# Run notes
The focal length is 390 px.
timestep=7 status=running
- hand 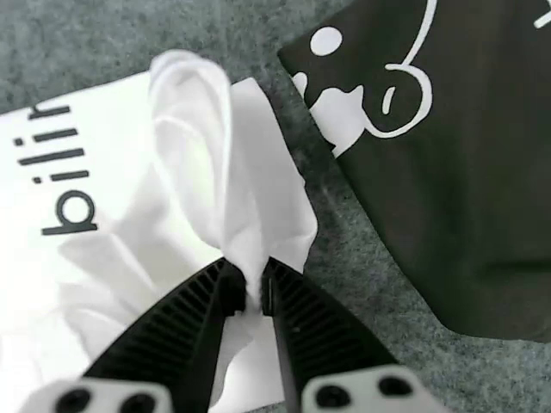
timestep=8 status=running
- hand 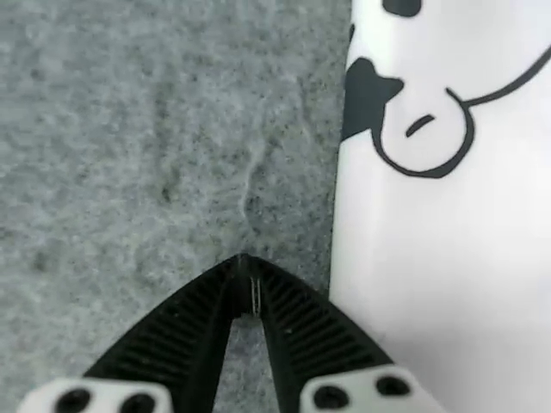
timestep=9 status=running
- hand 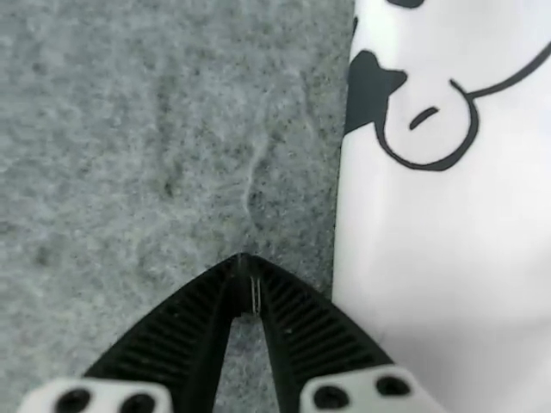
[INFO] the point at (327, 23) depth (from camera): 12.5 cm
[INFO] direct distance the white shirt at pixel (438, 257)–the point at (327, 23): 8.1 cm
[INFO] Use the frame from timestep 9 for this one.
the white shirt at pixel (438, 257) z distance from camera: 11.8 cm
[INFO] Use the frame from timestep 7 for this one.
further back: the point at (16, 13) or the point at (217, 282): the point at (16, 13)
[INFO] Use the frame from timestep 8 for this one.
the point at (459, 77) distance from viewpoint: 11.6 cm
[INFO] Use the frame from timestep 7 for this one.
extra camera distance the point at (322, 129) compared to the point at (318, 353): 5.9 cm
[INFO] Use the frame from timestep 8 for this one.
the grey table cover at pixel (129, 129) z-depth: 12.9 cm
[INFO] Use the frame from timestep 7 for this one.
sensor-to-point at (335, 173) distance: 16.0 cm
